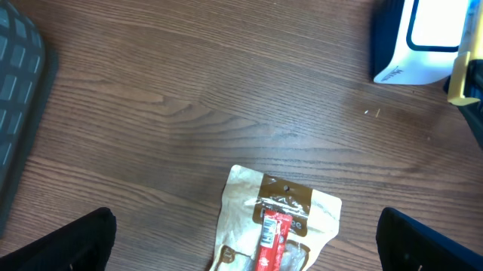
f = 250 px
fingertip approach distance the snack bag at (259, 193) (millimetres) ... 182
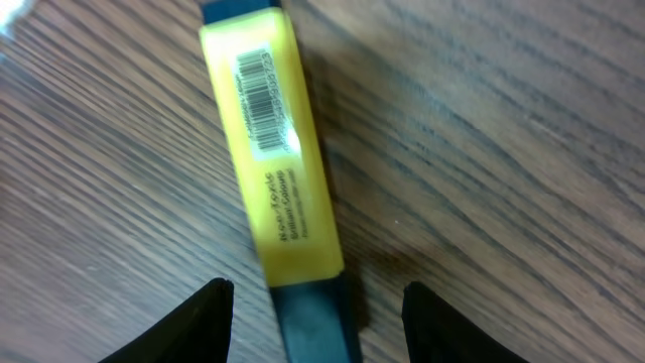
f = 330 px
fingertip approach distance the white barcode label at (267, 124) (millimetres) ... 14
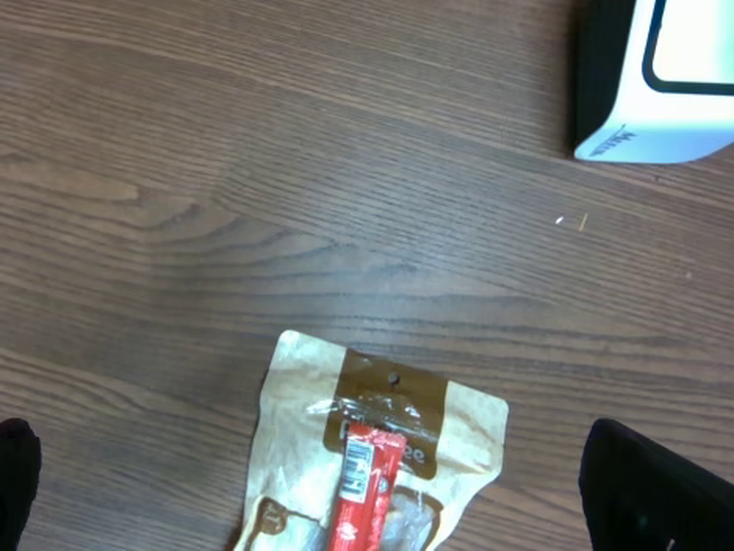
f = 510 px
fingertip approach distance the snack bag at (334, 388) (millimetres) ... 182
